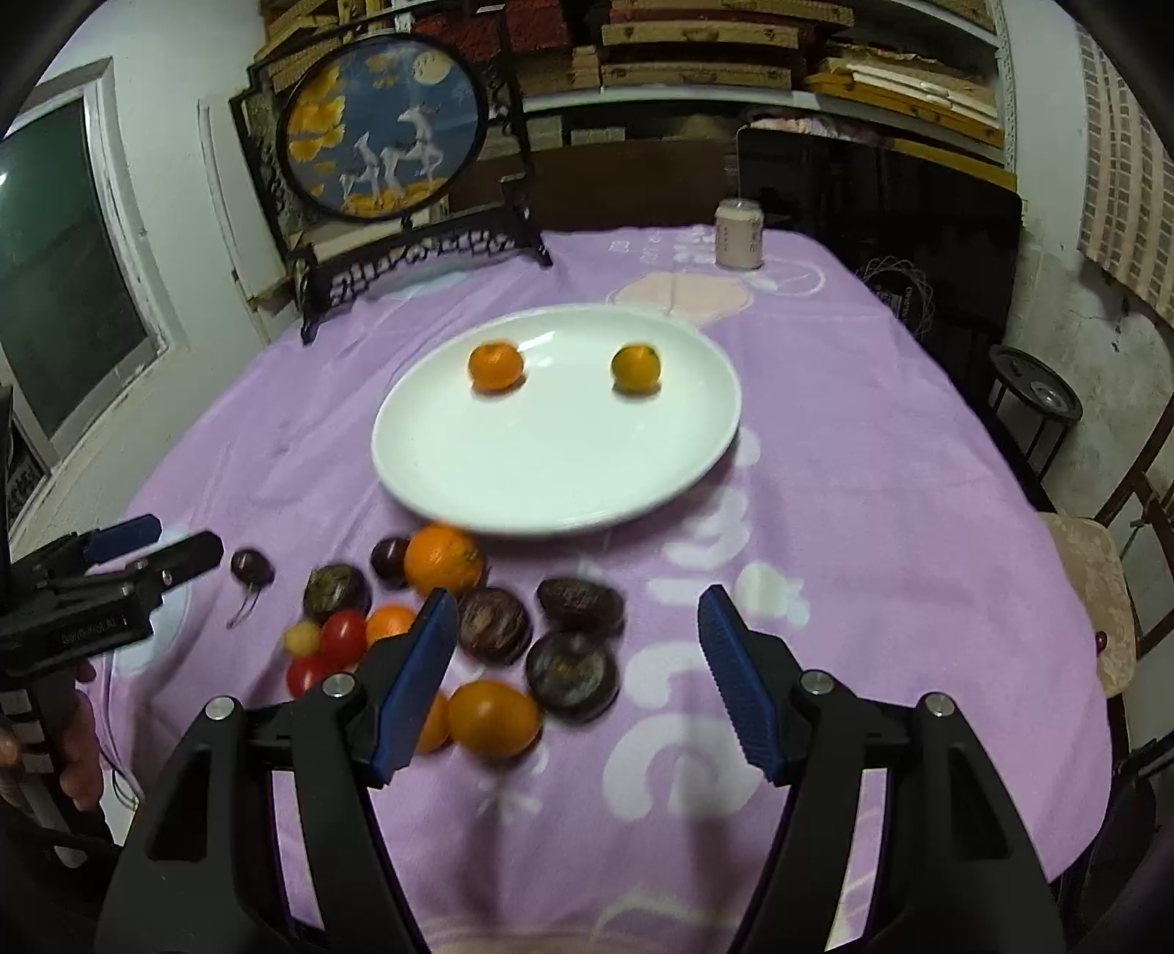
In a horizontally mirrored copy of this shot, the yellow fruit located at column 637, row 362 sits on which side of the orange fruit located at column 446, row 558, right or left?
left
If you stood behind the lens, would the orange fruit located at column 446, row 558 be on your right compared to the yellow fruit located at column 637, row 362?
no
